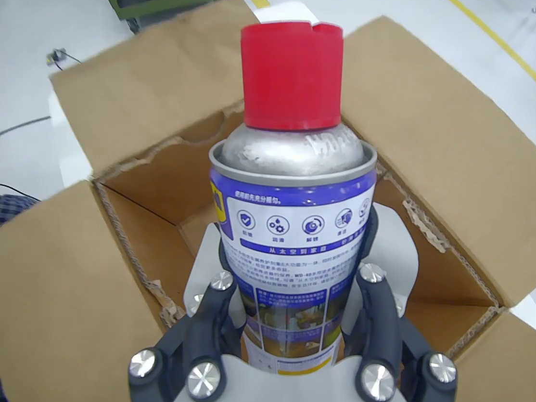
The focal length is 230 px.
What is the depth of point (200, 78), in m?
0.233
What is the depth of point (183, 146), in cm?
24.0
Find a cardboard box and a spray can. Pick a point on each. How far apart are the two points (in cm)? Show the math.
Cardboard box: at (97, 263), depth ≈ 17.9 cm
Spray can: at (294, 179), depth ≈ 6.8 cm
Difference across the image ≈ 16.4 cm
Depth difference = 17.9 − 6.8 = 11.1 cm
Distance = √(difference across the image² + depth difference²) = √(16.4² + 11.1²) = 19.8 cm
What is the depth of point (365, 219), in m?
0.088
